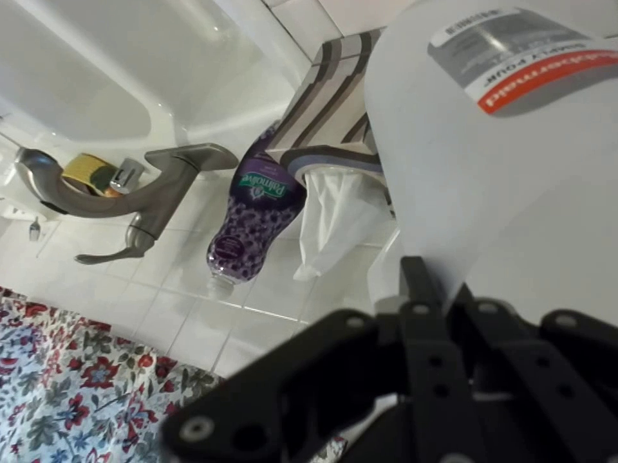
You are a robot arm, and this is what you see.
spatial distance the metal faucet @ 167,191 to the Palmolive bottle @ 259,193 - 10.3 in
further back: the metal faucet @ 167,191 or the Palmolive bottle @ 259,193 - The metal faucet
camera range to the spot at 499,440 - 3.2 in
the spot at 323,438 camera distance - 4.4 in
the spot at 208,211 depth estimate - 33.9 in
